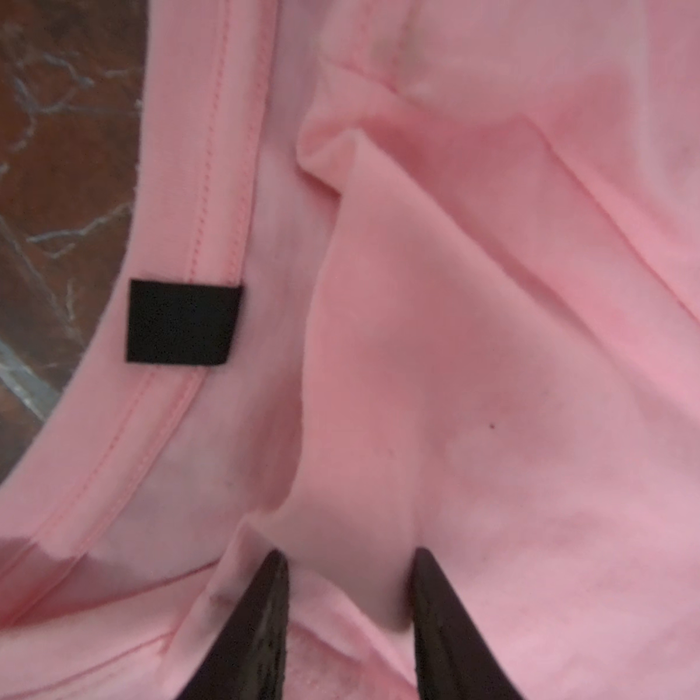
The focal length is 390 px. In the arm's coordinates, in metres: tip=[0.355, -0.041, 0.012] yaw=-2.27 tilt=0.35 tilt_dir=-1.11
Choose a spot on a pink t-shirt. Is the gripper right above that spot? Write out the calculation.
Pink t-shirt: pixel (554, 222)
Going straight down, the gripper lands at: (344, 575)
Error right in the picture: about 0.047 m
Error up in the picture: about 0.076 m
Picture right, in the arm's axes = (cos(yaw), sin(yaw)) = (cos(-2.27), sin(-2.27)) = (-0.644, -0.765)
Picture up, in the arm's axes = (-sin(yaw), cos(yaw)) = (0.765, -0.644)
Move = error right * picture right + error up * picture up = 0.047 * (-0.644, -0.765) + 0.076 * (0.765, -0.644) = (0.028, -0.085) m
Target = tip + move = (0.355, -0.041) + (0.028, -0.085) = (0.383, -0.126) m
Distance to move = sqrt(0.028^2 + (-0.085)^2) = 0.089 m
Lined up (within 0.02 m)? 0.089 >= 0.02, so no
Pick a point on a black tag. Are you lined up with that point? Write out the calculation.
Black tag: pixel (181, 317)
Going straight down, the gripper lands at: (344, 575)
Error right in the picture: about -0.033 m
Error up in the picture: about 0.058 m
Picture right, in the arm's axes = (cos(yaw), sin(yaw)) = (cos(-2.27), sin(-2.27)) = (-0.644, -0.765)
Picture up, in the arm's axes = (-sin(yaw), cos(yaw)) = (0.765, -0.644)
Move = error right * picture right + error up * picture up = -0.033 * (-0.644, -0.765) + 0.058 * (0.765, -0.644) = (0.066, -0.012) m
Target = tip + move = (0.355, -0.041) + (0.066, -0.012) = (0.421, -0.053) m
Distance to move = sqrt(0.066^2 + (-0.012)^2) = 0.067 m
Lined up (within 0.02 m)? 0.067 >= 0.02, so no
